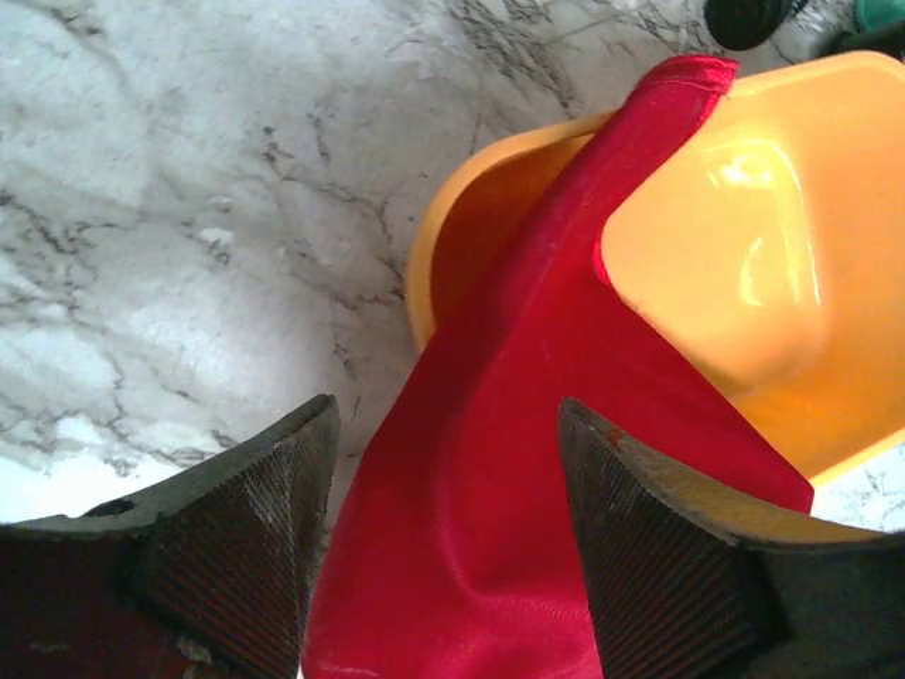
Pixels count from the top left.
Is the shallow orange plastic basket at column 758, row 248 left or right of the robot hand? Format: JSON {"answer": "right"}
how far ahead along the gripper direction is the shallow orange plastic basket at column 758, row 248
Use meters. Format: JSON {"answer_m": 0.140}
